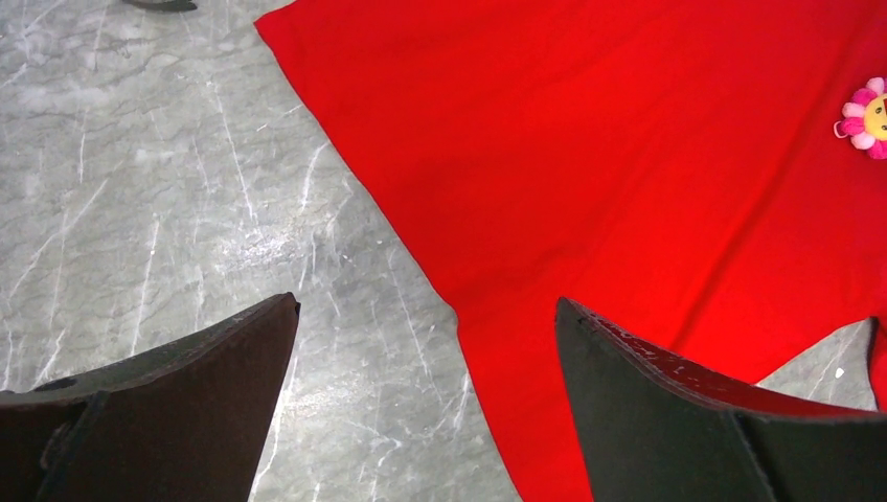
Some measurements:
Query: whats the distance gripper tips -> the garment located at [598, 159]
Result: 25.9 cm
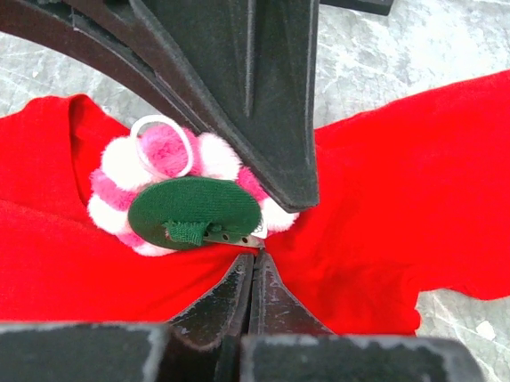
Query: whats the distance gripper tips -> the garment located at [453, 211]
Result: 15.5 cm
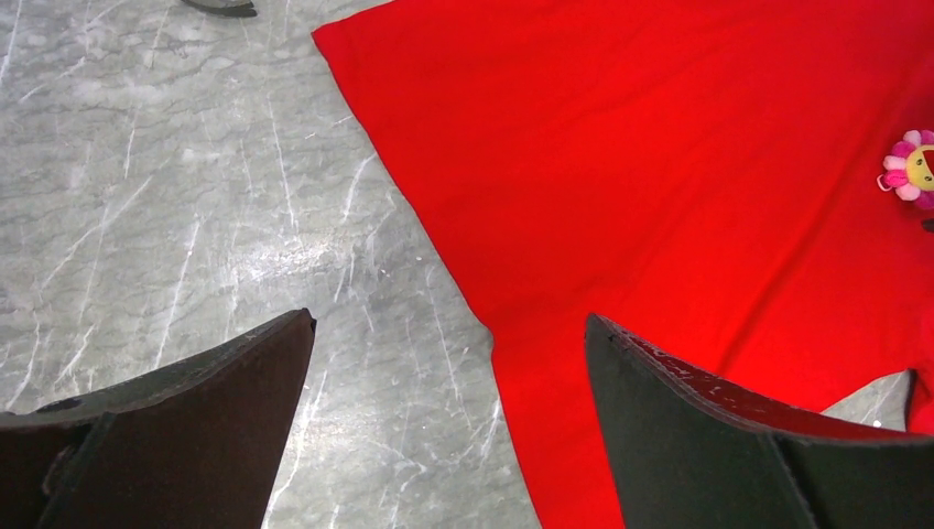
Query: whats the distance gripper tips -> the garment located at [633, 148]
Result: 28.1 cm
